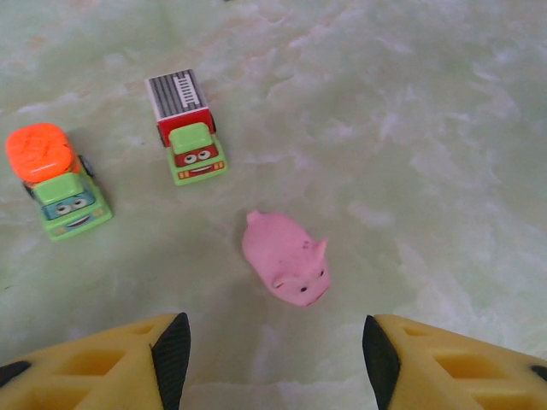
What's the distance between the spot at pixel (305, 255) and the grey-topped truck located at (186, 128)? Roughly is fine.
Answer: approx. 3 inches
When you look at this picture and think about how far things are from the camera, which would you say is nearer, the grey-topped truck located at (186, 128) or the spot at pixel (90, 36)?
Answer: the grey-topped truck located at (186, 128)
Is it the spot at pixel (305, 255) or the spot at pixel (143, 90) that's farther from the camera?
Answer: the spot at pixel (143, 90)
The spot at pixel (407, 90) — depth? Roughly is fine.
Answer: approx. 9 inches
